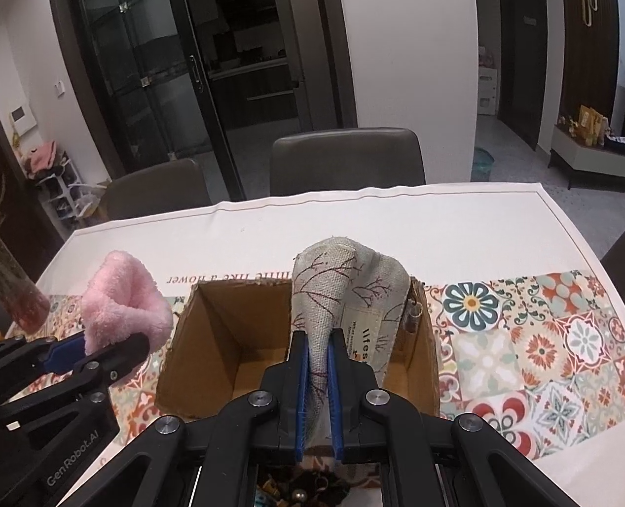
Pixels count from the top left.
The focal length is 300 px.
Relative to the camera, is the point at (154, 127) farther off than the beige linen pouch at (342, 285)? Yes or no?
Yes.
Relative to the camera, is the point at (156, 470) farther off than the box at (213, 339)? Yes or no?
No.
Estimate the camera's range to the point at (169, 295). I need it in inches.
21.2 inches.
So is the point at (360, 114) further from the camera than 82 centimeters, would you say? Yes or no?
Yes.
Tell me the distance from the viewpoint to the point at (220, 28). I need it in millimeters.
2863 millimeters.
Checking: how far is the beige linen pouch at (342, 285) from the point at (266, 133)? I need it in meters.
3.345 meters.
